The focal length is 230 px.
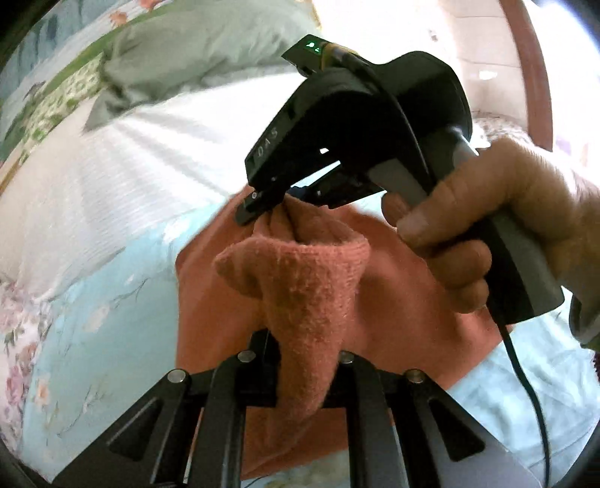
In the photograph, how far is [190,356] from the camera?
0.140 m

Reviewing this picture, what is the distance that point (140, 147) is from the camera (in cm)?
34.5

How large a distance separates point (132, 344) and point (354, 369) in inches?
12.56

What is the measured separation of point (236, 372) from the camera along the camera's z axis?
0.070m

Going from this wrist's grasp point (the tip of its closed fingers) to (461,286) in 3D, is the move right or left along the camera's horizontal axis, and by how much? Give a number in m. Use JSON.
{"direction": "right", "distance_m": 0.074}

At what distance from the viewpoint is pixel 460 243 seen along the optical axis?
0.078 metres

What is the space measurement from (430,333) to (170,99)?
1.828 ft

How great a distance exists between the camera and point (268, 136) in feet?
0.337

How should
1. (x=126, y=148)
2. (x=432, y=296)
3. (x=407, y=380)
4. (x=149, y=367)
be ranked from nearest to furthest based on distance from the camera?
1. (x=407, y=380)
2. (x=432, y=296)
3. (x=149, y=367)
4. (x=126, y=148)

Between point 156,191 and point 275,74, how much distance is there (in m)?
0.376

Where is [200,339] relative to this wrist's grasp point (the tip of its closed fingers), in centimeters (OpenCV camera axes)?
(-6.8, 2.7, 1.7)

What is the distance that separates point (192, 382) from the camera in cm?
6.7

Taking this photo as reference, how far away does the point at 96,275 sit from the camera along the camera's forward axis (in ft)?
1.222

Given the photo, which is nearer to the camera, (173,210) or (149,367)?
(149,367)

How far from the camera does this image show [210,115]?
39.1cm

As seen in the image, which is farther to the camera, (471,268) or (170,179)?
(170,179)

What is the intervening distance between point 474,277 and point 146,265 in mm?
449

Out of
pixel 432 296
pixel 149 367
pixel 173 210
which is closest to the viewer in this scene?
pixel 432 296

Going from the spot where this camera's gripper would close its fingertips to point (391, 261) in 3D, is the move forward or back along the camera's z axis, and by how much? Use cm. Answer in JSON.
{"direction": "forward", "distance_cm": 9.0}

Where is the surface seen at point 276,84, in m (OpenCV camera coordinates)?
(-0.043, -0.387, 0.431)

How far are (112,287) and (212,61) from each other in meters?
0.490

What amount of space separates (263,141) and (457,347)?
0.191 m

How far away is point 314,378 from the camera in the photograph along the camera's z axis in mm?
66

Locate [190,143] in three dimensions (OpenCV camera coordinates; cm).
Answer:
(-21.0, -21.8, 39.4)

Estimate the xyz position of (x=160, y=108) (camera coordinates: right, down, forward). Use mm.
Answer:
(-270, -287, 338)

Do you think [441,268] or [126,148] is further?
[126,148]

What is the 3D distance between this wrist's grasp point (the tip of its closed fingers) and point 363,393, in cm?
7.5
